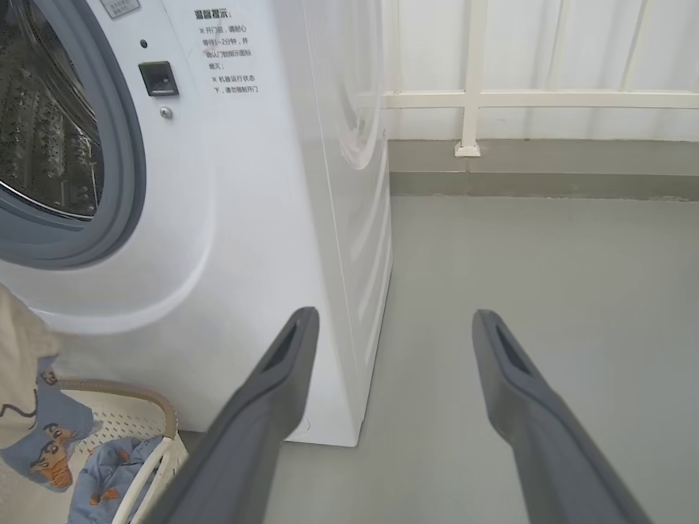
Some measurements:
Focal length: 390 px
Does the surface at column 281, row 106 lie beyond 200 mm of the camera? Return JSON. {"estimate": true}
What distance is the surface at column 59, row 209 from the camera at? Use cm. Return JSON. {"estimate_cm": 48.0}
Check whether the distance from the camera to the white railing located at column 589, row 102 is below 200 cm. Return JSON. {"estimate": true}
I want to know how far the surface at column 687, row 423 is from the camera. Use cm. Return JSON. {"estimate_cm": 44.6}
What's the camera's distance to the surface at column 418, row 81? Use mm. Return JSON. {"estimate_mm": 940}
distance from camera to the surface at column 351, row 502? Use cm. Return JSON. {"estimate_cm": 44.3}
